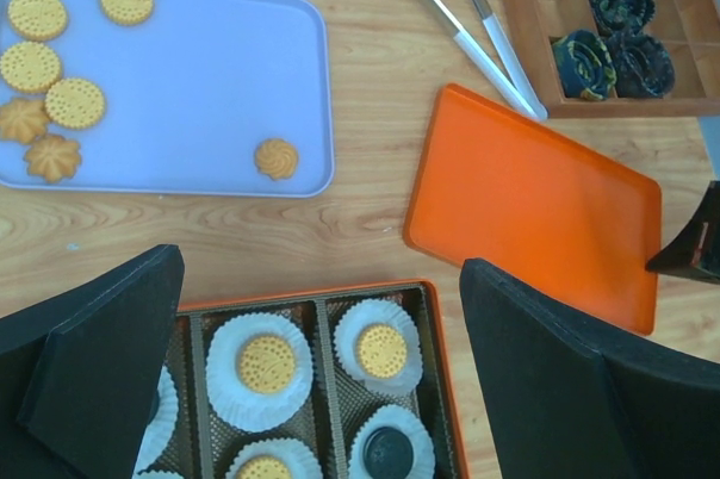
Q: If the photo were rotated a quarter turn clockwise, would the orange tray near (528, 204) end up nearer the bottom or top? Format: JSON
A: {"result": "bottom"}
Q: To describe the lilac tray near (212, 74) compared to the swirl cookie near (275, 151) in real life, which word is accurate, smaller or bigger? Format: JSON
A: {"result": "bigger"}
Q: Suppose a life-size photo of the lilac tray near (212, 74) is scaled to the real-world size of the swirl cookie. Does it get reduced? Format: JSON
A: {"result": "yes"}
